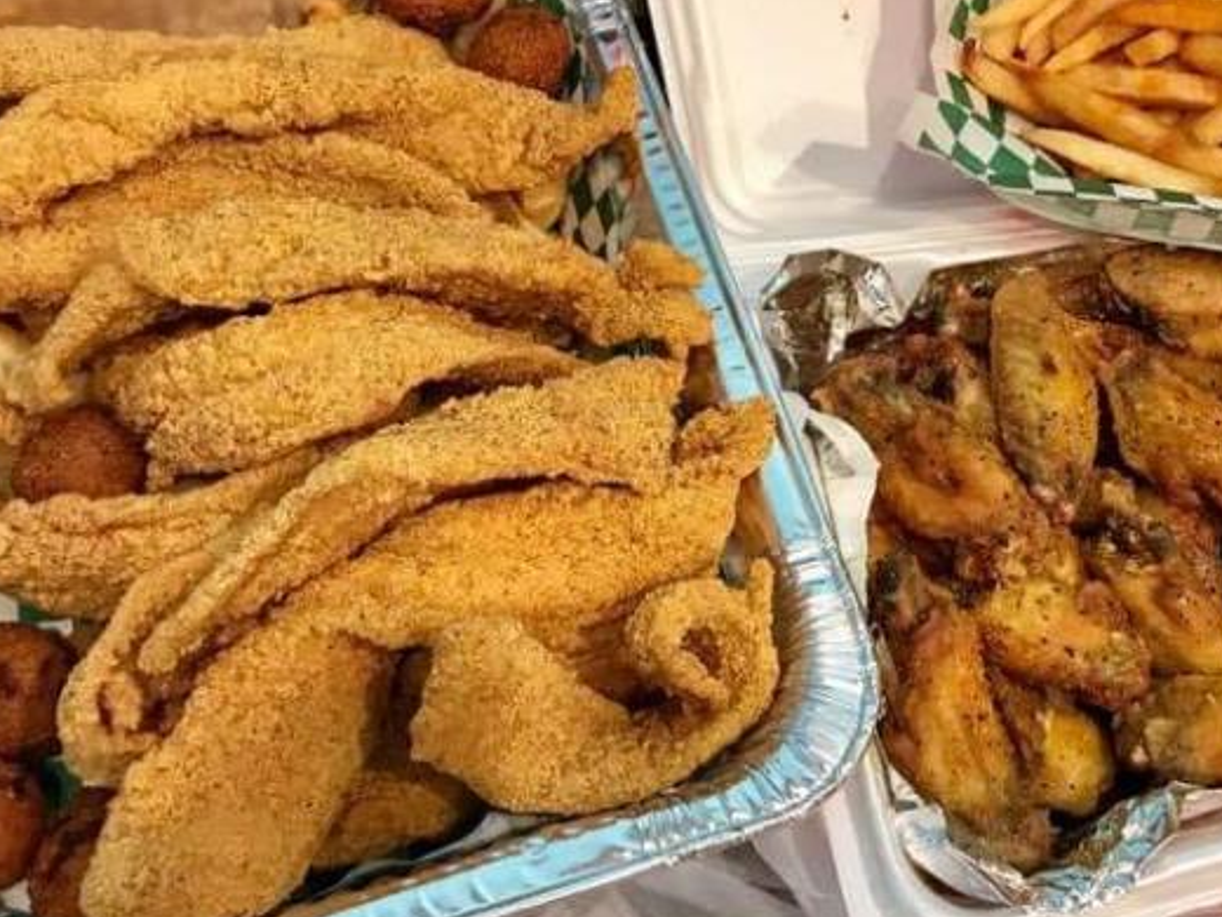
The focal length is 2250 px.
Q1. Give me the width of the lemon pepper chicken wing at (1044, 391), please.
(A) 4.2 cm
(B) 6.0 cm
(C) 3.0 cm
(D) 8.7 cm
A1. (C)

Q2. What does the aluminum foil liner at (1136, 812) measure across?
(A) 18.4 cm
(B) 40.4 cm
A2. (A)

Q3. Estimate how far from the lens the lemon pepper chicken wing at (1044, 391) is.
(A) 126.3 cm
(B) 460.7 cm
(C) 241.2 cm
(D) 66.1 cm
A3. (D)

